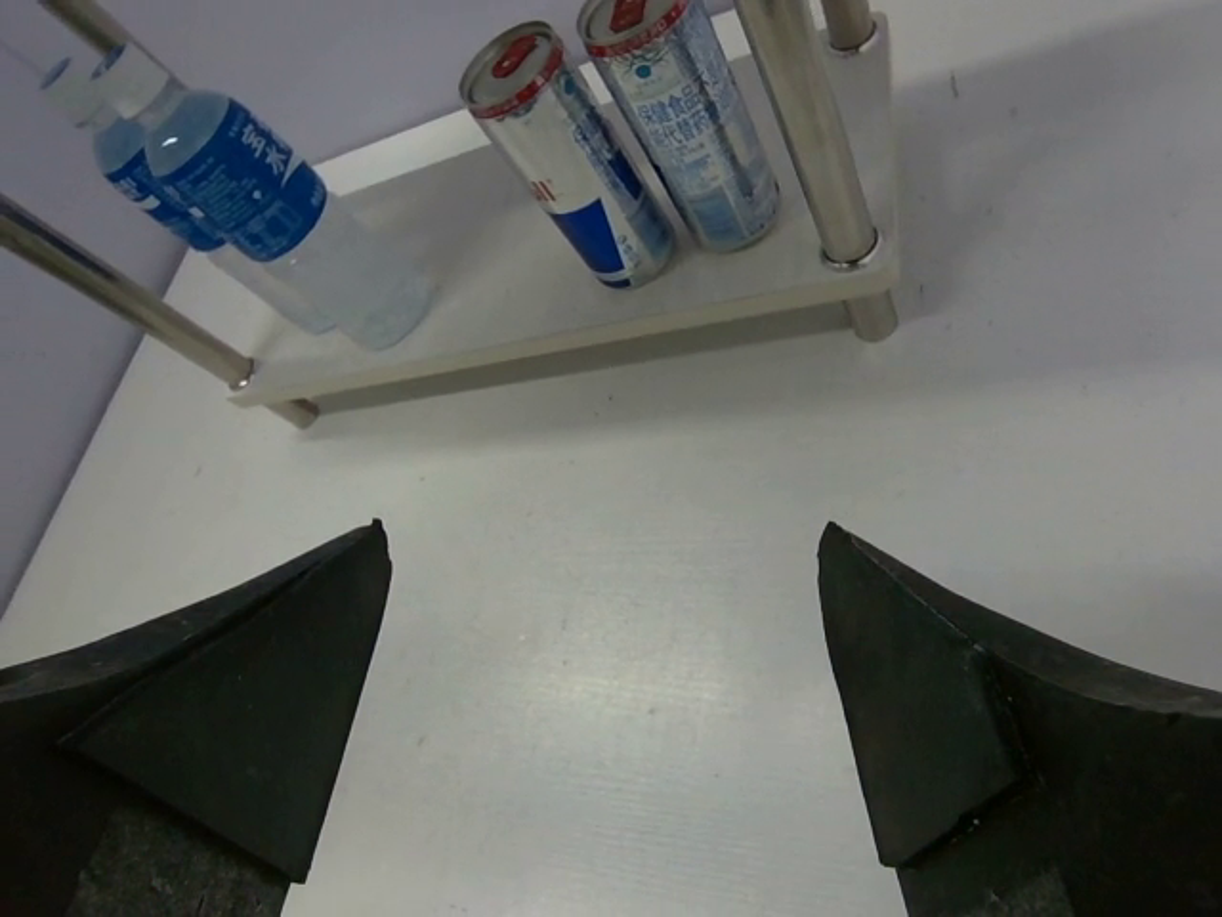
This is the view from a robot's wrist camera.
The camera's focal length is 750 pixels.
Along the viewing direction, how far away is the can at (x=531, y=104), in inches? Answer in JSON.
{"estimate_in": 12.8}
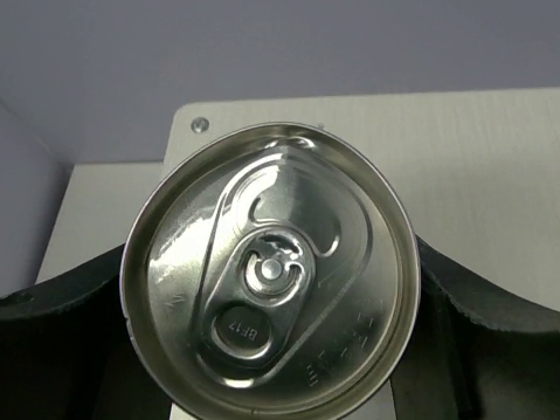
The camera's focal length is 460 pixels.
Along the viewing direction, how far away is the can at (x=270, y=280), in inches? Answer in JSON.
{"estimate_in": 3.3}
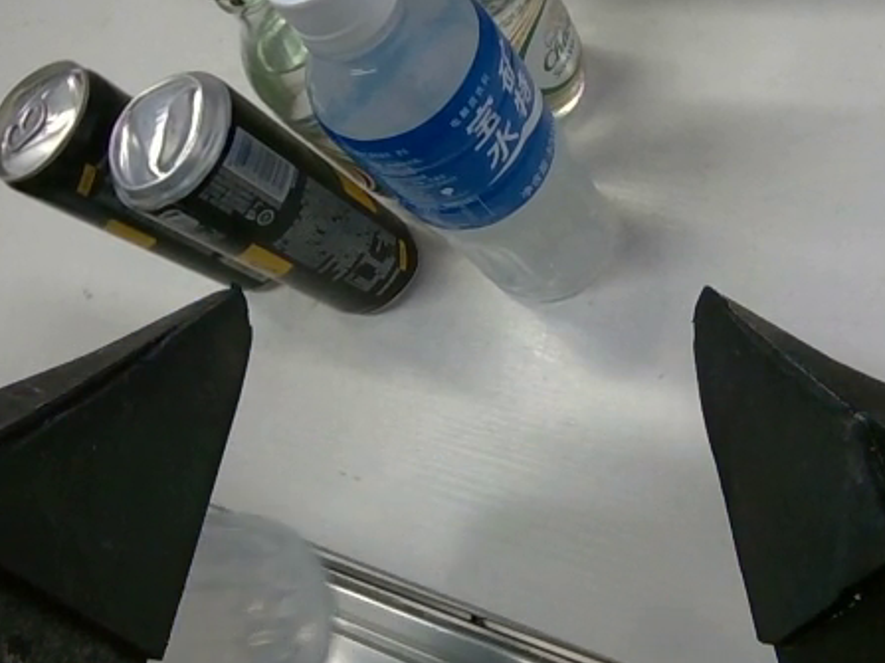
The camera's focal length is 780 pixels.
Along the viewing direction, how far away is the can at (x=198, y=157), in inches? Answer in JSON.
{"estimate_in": 10.5}
